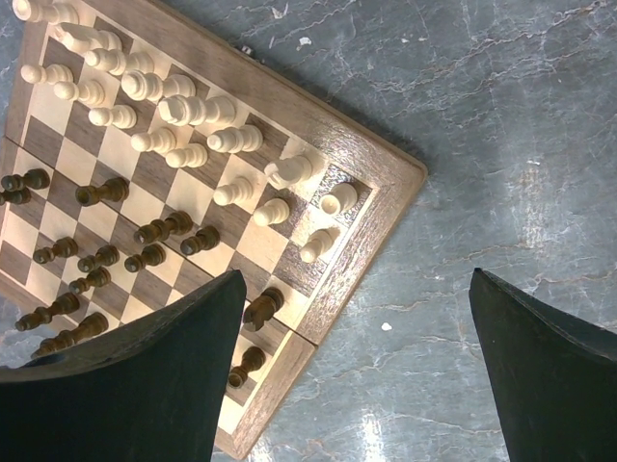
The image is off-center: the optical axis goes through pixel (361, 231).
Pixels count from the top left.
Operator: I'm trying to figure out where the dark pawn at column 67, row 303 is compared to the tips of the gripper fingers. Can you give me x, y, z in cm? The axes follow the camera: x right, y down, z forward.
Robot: (-23.7, 4.1, 18.4)
